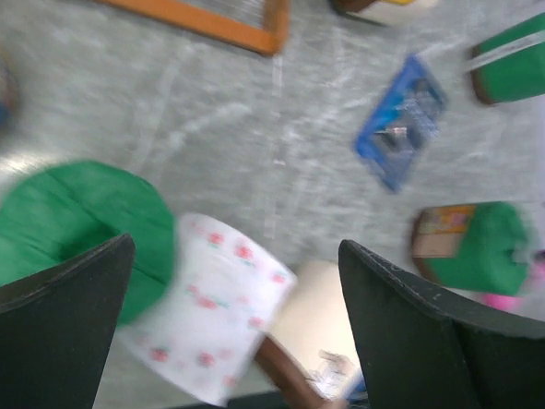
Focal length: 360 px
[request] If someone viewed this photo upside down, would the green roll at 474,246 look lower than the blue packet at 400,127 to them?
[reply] no
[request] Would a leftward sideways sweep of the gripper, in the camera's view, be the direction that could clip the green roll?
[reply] no
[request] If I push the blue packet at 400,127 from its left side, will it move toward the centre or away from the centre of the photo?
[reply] away from the centre
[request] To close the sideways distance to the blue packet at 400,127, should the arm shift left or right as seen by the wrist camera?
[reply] right
